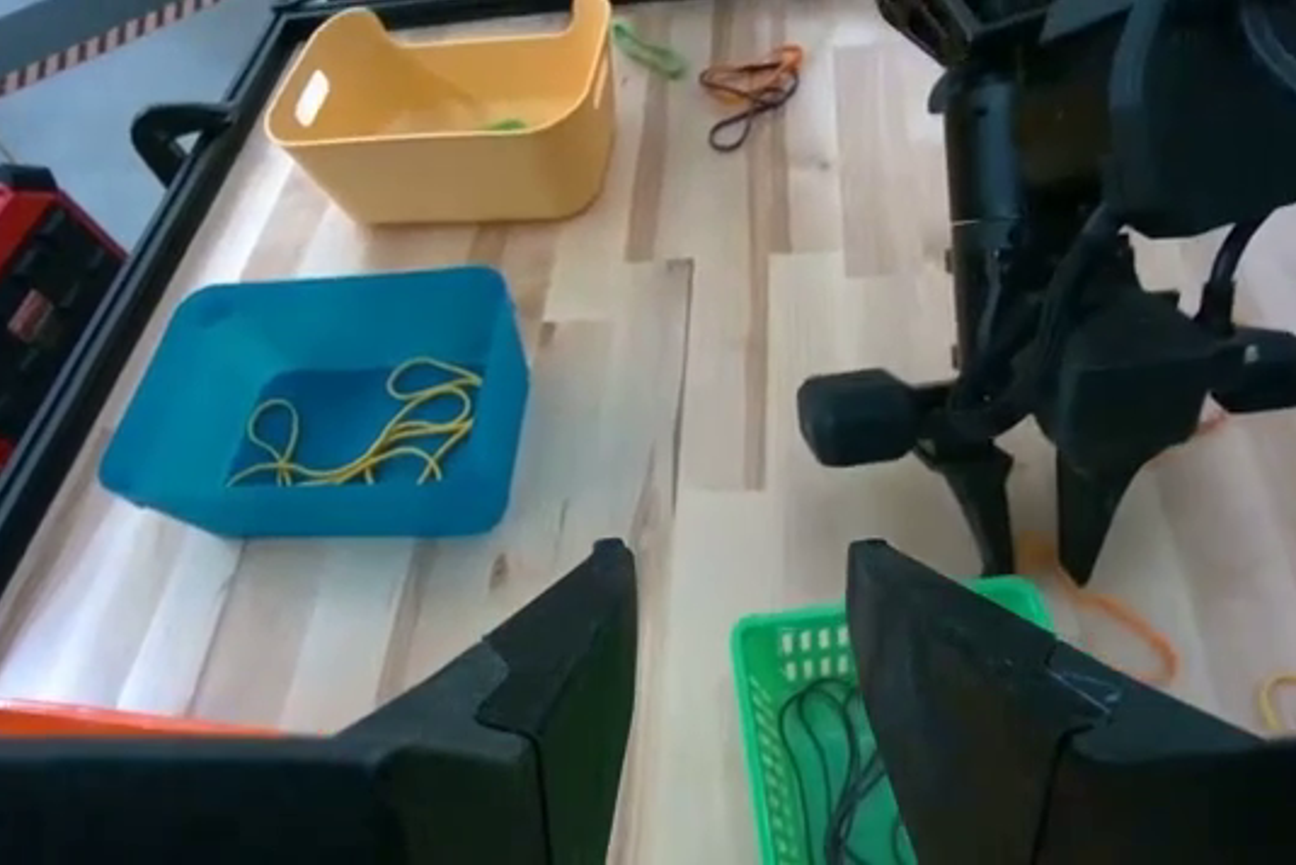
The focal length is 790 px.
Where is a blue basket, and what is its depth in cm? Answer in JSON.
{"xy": [296, 340], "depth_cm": 44.4}
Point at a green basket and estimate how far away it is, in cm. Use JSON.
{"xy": [788, 645], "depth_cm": 30.3}
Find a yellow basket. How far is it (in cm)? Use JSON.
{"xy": [463, 110], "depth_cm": 56.8}
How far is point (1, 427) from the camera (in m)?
1.416
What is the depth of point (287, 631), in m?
0.380
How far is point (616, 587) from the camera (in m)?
0.089
